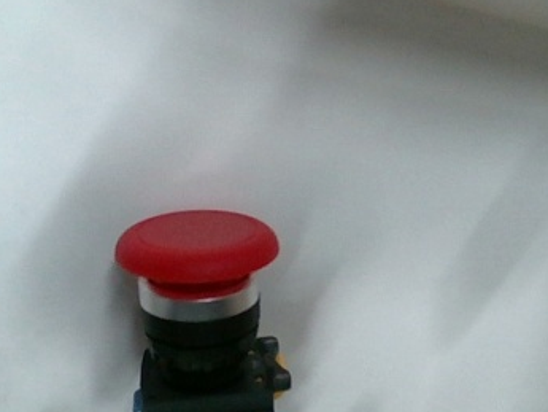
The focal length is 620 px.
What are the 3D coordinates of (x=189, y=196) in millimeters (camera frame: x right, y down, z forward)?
(-22, -3, 165)

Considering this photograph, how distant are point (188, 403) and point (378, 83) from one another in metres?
0.10

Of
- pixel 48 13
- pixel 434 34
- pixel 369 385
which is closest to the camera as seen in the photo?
pixel 48 13

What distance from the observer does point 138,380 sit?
0.582 ft

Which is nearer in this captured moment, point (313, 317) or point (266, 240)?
point (266, 240)

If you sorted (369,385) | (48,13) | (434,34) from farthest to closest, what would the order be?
(369,385), (434,34), (48,13)

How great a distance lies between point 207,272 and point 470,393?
109 millimetres

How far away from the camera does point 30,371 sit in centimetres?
16.6

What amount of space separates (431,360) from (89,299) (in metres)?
0.11

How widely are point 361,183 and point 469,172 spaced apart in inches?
1.34

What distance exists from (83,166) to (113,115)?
0.049 feet

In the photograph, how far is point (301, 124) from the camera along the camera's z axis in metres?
0.17

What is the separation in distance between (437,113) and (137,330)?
10.5cm

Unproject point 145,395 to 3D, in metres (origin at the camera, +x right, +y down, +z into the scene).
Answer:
(-0.033, 0.049, 0.159)

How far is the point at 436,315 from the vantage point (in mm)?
193

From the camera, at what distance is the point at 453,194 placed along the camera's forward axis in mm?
183

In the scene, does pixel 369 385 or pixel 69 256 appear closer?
pixel 69 256

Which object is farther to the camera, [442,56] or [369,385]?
[369,385]

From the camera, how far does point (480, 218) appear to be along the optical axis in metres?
0.19

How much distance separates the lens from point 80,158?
154mm

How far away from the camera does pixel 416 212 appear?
0.597ft

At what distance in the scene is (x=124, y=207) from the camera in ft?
0.53

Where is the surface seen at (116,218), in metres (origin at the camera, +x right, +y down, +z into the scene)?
(-0.041, 0.003, 0.161)
